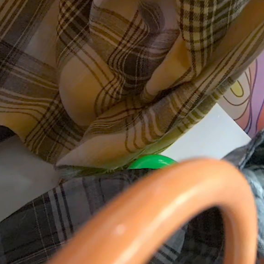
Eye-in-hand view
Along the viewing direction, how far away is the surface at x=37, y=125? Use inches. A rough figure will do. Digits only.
17
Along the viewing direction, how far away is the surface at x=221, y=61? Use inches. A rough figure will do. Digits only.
9
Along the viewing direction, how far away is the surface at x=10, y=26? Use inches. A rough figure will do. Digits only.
14
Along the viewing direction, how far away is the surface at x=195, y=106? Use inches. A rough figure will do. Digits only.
10
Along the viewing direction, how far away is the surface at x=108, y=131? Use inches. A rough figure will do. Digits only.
13
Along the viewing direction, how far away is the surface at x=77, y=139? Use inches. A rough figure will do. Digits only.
17
